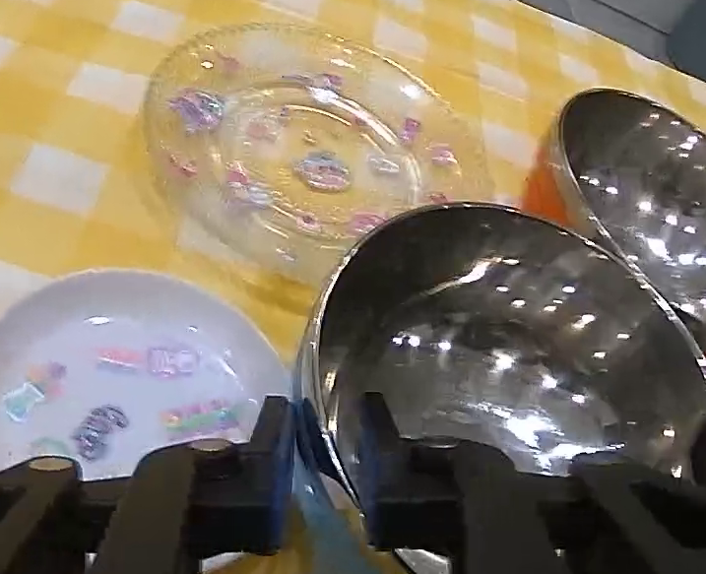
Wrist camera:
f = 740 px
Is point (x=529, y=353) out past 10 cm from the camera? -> Yes.
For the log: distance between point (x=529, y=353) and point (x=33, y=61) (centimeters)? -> About 27.0 cm, straight-line.
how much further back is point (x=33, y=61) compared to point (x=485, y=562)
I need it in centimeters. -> The gap is 25.2 cm.
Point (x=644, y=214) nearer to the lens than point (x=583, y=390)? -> No.
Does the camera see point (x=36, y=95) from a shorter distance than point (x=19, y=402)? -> No.
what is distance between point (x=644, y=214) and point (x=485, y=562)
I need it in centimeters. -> It comes to 26.4 cm.
